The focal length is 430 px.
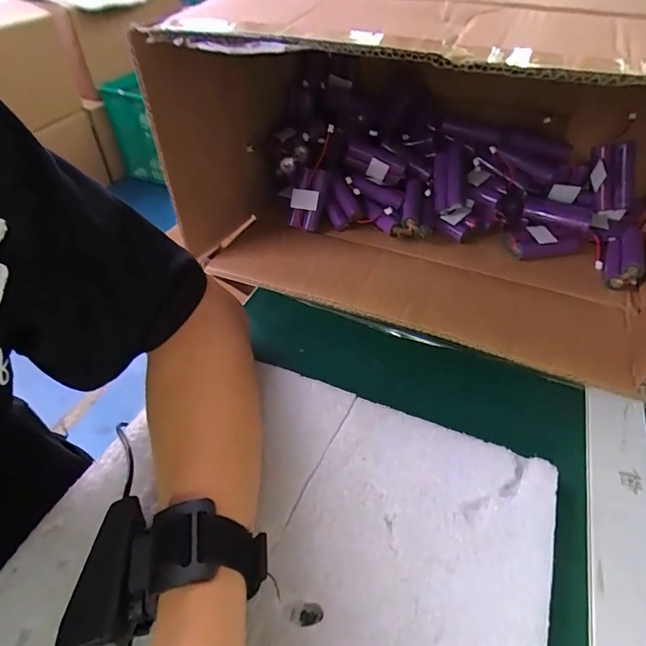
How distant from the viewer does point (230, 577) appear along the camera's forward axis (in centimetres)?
18.7

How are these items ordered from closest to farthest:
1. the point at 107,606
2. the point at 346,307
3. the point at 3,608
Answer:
the point at 107,606 < the point at 3,608 < the point at 346,307

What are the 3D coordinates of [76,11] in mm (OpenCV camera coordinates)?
(-930, -1174, 1612)

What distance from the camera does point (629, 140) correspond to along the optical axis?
0.423 meters

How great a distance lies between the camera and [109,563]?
212 mm

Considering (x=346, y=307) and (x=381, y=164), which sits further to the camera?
(x=381, y=164)

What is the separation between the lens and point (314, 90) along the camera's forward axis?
1.569 ft

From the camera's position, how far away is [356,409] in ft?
1.030

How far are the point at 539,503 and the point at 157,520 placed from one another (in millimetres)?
223

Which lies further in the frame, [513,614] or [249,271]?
[249,271]

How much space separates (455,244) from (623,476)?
264 mm

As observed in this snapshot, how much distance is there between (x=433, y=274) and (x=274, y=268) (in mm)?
163

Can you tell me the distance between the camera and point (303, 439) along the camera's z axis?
0.291 metres

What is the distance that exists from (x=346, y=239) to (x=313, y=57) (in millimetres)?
198

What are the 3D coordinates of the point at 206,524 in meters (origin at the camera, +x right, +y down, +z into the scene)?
(-0.054, 0.093, 0.197)

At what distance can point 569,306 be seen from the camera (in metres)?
0.407

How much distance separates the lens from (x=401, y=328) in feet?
1.249

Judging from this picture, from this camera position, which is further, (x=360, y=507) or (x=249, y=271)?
(x=249, y=271)

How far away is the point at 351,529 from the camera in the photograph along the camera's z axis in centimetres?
25.4

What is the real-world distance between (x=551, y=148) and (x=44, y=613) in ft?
1.888

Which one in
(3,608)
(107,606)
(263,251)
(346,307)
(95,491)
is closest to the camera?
(107,606)

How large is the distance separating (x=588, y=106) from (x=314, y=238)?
0.292 metres

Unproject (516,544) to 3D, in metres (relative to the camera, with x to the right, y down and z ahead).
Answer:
(0.113, 0.129, 0.249)
